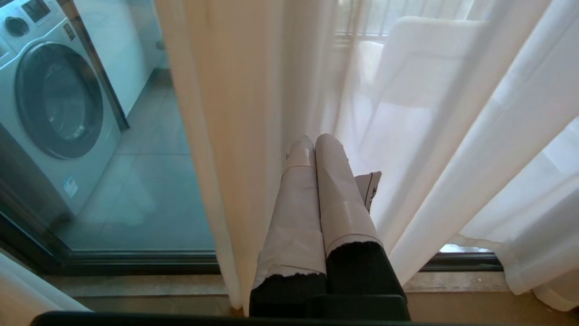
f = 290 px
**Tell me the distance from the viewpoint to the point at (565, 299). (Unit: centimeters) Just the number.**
102.1

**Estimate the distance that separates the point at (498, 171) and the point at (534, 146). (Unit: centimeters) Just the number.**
7.5

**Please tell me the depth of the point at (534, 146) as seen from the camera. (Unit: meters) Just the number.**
0.506

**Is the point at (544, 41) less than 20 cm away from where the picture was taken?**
no

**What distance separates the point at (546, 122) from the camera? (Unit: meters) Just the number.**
0.474

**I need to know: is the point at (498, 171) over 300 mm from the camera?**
yes

